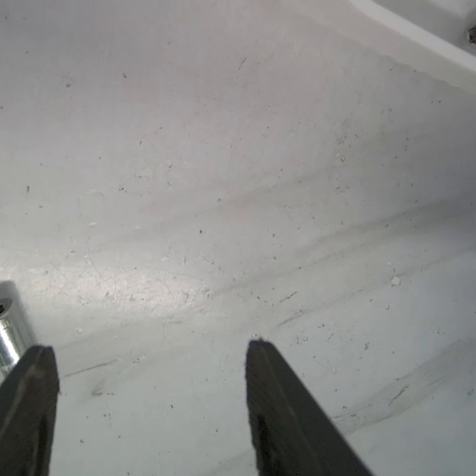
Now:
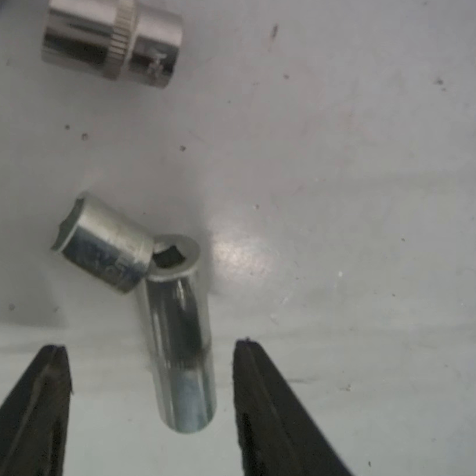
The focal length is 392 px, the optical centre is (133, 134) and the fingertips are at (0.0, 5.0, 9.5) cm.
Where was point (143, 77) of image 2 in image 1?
out of view
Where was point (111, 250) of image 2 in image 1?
out of view
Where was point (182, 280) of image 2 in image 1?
out of view
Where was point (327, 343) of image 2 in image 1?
[114, 337]
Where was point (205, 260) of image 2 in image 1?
[19, 308]
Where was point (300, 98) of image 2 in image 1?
[51, 214]
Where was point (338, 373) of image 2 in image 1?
[127, 353]
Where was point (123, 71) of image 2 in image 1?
out of view
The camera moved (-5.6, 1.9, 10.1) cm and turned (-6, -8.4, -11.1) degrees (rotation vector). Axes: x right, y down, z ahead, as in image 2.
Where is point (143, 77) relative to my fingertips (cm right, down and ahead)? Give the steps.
In image 1: out of view, so can't triangulate
Depth by eye ≈ 7.7 cm
Right of the camera = (x - centre x) × depth / focal length = (143 - 133) × 7.7 / 392 = 0.2 cm
Down from the camera = (y - centre y) × depth / focal length = (77 - 134) × 7.7 / 392 = -1.1 cm
Offset = (right, down, depth) - fingertips = (0.2, -1.1, 7.7) - (0.0, 5.0, 9.5) = (0.2, -6.1, -1.8) cm
Between the fingers? no
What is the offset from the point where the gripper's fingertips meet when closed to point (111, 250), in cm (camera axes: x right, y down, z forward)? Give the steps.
In image 1: out of view, so can't triangulate
Depth by eye ≈ 9.0 cm
Right of the camera ≈ -0.5 cm
Down from the camera ≈ 2.5 cm
Offset = (right, down, depth) - fingertips = (-0.5, 2.5, 9.0) - (0.0, 5.0, 9.5) = (-0.5, -2.5, -0.5) cm
Between the fingers? no
